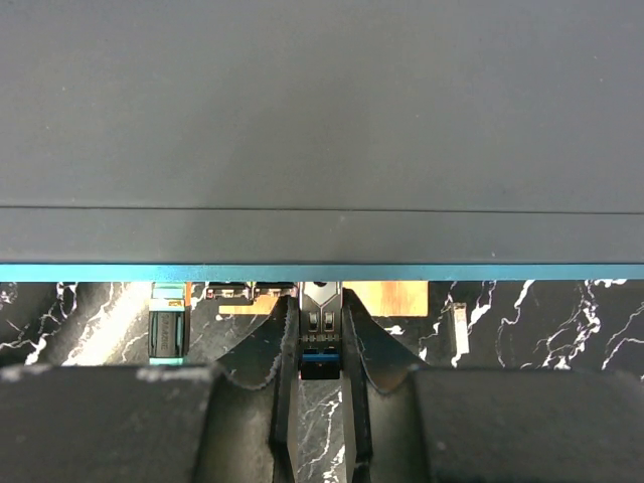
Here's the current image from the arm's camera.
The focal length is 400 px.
Input: To open up the sideways distance to the teal connector at (168, 327), should the arm shift right or left as seen by the wrist camera?
Output: Right.
Input: If this photo were printed on clear film and viewed from the front, would the plug at (322, 327) be on the right or left of the teal connector at (168, 327)?
Output: Right.
